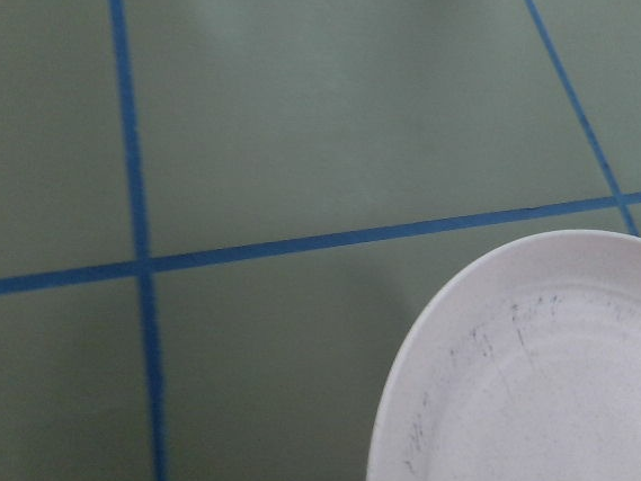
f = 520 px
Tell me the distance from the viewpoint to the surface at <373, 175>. 40.2 cm
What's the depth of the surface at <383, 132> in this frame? 41.9 cm
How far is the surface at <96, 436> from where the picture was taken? 29.3 cm
